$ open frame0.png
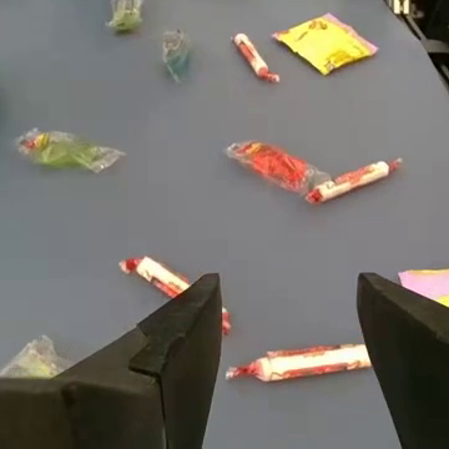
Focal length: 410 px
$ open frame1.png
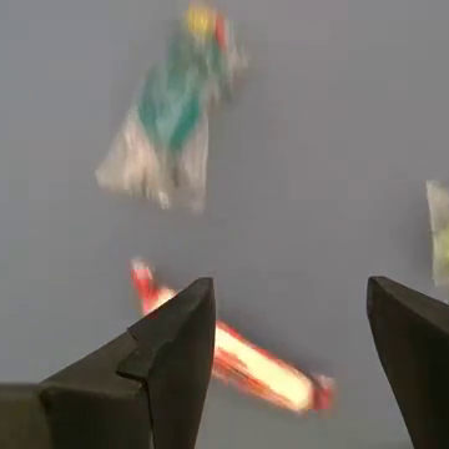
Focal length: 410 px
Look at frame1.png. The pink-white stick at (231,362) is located 4.2 cm from the end effector's fingertips.
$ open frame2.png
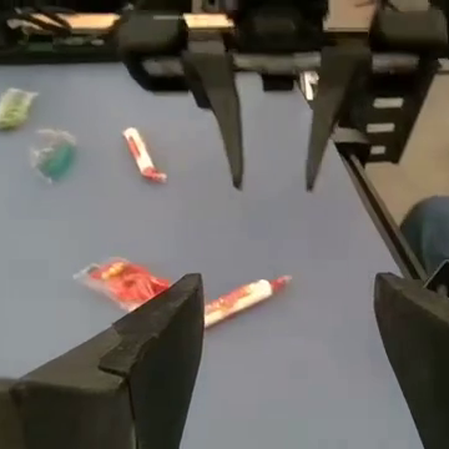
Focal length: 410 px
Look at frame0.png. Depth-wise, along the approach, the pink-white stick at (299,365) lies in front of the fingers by 8.3 cm.
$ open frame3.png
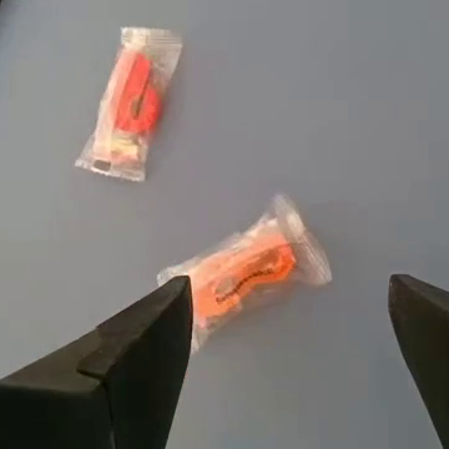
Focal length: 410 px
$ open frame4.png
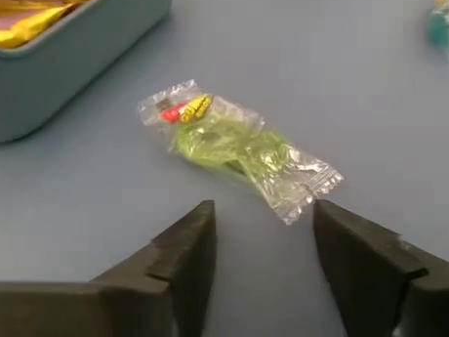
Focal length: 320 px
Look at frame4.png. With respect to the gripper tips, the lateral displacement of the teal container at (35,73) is 8.4 cm left.
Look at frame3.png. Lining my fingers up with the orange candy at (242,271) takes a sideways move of 1.4 cm left.
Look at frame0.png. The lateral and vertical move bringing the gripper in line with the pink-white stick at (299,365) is 1.6 cm right and 8.9 cm down.
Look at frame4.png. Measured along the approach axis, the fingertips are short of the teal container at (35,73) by 2.5 cm.
